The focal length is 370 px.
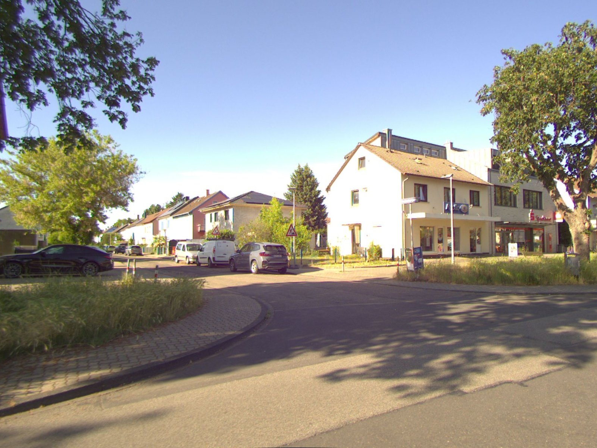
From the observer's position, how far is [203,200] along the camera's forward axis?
56038mm

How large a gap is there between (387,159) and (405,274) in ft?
47.4

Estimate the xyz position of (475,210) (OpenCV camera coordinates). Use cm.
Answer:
(1551, -117, 3211)

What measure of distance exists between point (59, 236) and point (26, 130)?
44.6 meters

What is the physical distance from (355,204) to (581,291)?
20.6 m

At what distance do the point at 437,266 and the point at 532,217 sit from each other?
30085mm

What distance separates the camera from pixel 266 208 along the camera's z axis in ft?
120

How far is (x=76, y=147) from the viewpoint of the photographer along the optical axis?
7536mm

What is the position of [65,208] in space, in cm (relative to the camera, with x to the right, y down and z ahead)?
(-2084, -134, 3287)

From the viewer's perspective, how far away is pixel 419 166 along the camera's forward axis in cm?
2914

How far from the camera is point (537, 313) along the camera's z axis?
754 centimetres

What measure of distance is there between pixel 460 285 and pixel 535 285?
2.26 meters

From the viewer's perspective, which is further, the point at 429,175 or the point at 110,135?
the point at 110,135

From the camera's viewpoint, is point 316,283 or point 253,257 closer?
point 316,283

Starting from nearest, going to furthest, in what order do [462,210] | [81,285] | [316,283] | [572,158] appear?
[81,285] → [316,283] → [572,158] → [462,210]

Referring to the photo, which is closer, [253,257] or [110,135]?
[253,257]

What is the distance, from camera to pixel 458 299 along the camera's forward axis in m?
9.26

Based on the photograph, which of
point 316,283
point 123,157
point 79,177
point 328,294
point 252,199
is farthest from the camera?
point 252,199

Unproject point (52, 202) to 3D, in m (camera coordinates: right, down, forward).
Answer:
(-21.88, -1.87, 32.75)

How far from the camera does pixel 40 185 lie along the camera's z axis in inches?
1338

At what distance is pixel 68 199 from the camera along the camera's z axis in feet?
103

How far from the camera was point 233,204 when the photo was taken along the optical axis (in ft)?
140

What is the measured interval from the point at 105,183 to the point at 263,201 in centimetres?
1741
